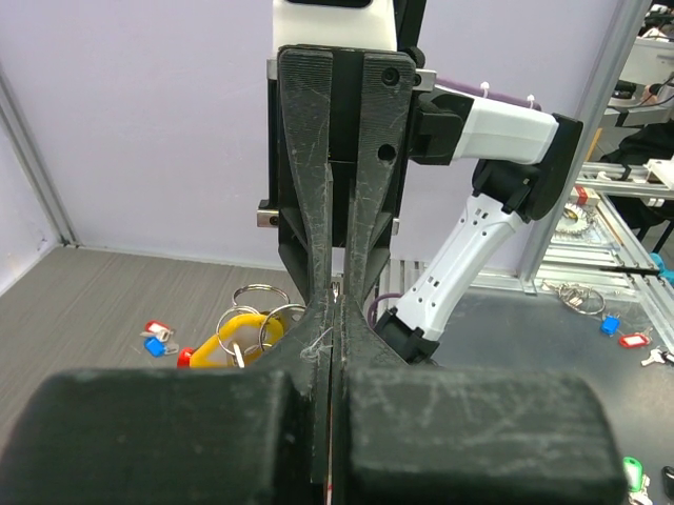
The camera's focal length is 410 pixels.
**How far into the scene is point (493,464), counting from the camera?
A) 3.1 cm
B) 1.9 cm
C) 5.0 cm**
A

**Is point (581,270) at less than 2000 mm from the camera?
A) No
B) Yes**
B

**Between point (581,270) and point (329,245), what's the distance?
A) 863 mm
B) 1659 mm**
A

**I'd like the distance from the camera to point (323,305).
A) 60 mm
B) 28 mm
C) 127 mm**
C

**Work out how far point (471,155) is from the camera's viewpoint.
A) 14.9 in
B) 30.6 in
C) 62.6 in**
A

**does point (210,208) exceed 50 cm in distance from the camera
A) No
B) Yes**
B

